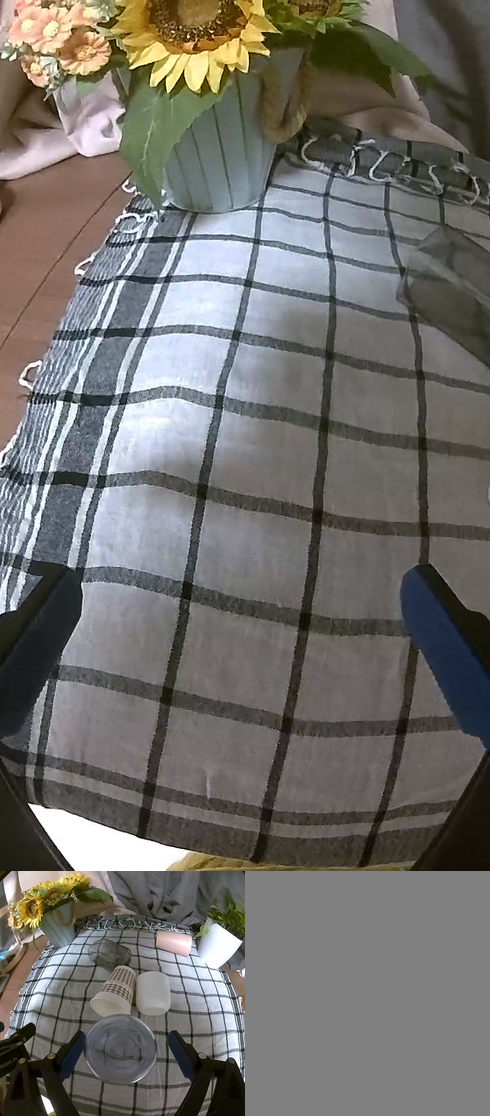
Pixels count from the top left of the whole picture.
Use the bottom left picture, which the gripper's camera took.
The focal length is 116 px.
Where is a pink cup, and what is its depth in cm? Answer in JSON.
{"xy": [174, 943], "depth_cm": 28.8}
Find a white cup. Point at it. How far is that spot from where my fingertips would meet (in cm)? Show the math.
Where the fingertips would meet: pixel (127, 1032), depth ≈ 12.9 cm
White cup: pixel (152, 993), depth ≈ 19.0 cm
Ahead = object depth - fingertip depth = 19.0 - 12.9 = 6.1 cm
Right of the fingertips ≈ 4.3 cm
Down from the fingertips ≈ -4.8 cm
Distance = √(ahead² + right² + down²) = √(6.1² + 4.3² + (-4.8)²) = 8.9 cm
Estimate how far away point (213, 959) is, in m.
0.28
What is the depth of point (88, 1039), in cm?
10.0
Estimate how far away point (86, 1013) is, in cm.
22.9
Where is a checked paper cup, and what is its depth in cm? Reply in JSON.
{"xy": [115, 991], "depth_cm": 17.8}
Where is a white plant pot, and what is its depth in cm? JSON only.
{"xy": [217, 946], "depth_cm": 23.6}
